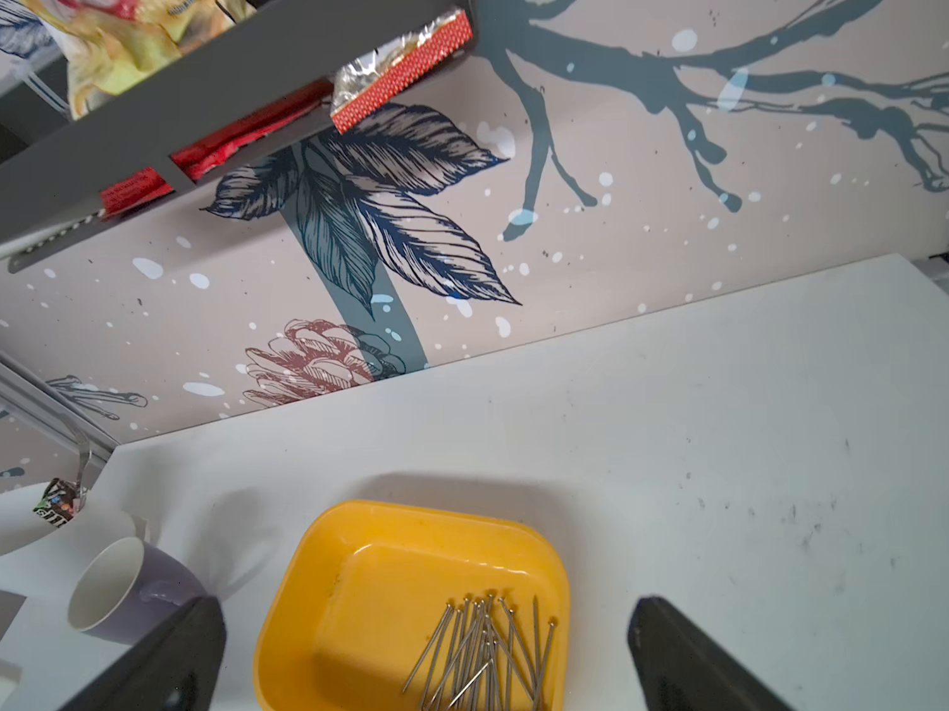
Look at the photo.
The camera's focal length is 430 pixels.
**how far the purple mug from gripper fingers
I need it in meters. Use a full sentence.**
The gap between the jaw tips and the purple mug is about 0.413 meters.

